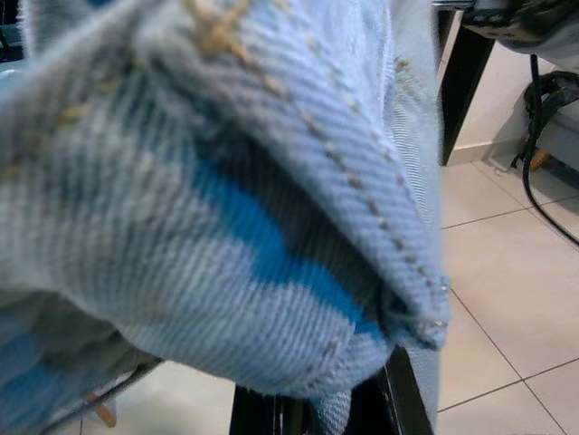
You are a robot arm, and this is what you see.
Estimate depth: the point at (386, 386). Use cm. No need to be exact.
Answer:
It's roughly 6 cm from the lens.
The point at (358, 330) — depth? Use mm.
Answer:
Approximately 56 mm.
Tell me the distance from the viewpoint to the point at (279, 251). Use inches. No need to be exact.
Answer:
2 in.
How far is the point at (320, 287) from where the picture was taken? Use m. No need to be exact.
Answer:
0.05 m from the camera.
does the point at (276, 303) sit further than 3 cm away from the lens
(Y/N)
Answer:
Y
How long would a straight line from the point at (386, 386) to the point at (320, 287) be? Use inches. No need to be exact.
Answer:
Just about 1 in.
